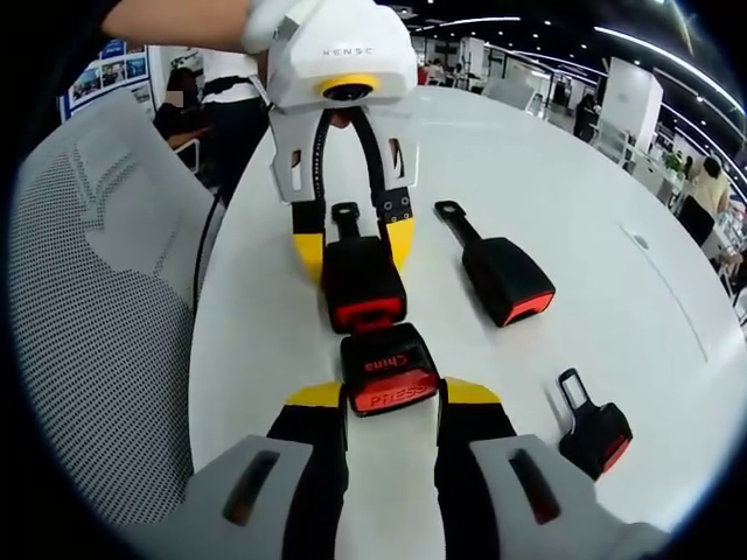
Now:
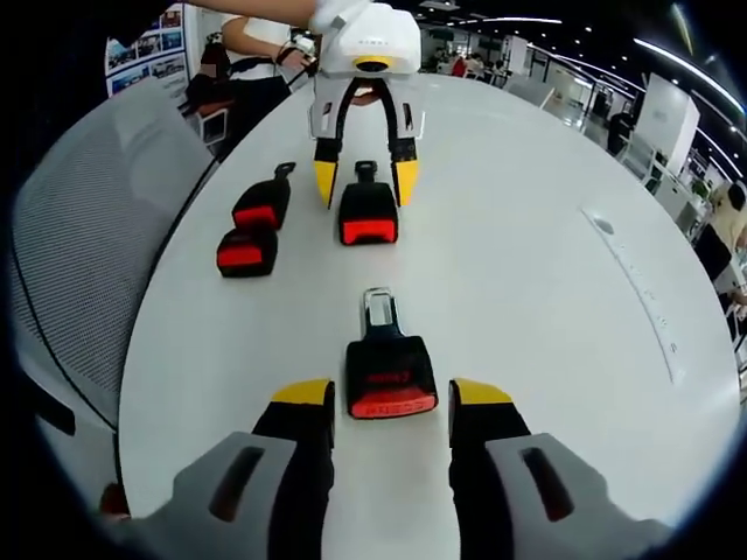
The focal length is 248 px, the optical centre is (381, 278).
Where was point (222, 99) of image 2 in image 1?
[194, 128]
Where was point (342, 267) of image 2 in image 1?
[505, 351]
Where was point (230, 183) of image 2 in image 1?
[261, 235]
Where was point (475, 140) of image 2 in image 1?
[514, 163]
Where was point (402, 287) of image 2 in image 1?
[561, 356]
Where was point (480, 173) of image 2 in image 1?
[544, 205]
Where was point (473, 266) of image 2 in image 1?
[592, 316]
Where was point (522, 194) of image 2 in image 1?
[582, 224]
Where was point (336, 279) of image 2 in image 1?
[507, 367]
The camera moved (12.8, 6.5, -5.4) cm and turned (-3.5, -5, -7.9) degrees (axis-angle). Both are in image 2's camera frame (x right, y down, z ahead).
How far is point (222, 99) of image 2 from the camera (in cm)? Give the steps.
Same point in image 1: (194, 128)
Lens distortion: too large to triangulate
Estimated depth ≈ 111.7 cm
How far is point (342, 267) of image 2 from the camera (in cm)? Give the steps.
Same point in image 1: (505, 351)
Lens distortion: too large to triangulate
Estimated depth ≈ 20.7 cm
